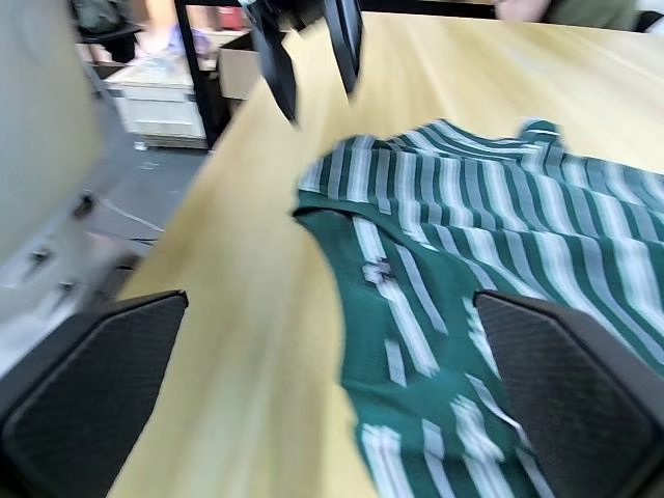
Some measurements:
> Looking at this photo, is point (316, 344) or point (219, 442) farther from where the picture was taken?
Point (316, 344) is the farther one.
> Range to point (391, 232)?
8.5 in.
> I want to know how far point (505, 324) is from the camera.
Close to 3.2 in.
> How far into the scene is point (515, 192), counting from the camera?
It's 9.8 in away.
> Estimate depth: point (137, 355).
About 2.9 in.
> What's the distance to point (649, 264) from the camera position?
7.7 in, roughly.
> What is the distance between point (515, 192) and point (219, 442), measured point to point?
Just about 10.3 in.
